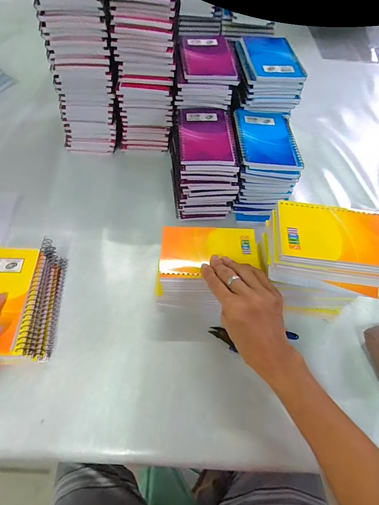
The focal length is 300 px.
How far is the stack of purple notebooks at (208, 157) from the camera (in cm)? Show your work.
Edge pixels: (199, 108), (209, 219)
Physical span: about 19.3 cm
Span in pixels = sqrt((209 - 199)^2 + (219 - 108)^2) = 111 px
Depth = focal length * physical span / span in pixels = 300 * 19.3 / 111 = 52.2 cm
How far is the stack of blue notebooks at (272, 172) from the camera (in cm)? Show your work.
Edge pixels: (264, 113), (263, 222)
Physical span: about 19.1 cm
Span in pixels = sqrt((264 - 263)^2 + (222 - 113)^2) = 109 px
Depth = focal length * physical span / span in pixels = 300 * 19.1 / 109 = 52.6 cm
